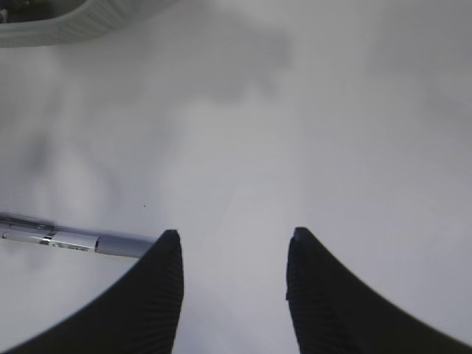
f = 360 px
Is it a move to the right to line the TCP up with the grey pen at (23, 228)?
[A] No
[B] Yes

A

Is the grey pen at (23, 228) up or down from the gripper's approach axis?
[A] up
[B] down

B

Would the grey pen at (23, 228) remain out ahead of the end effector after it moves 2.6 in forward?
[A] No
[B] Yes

B

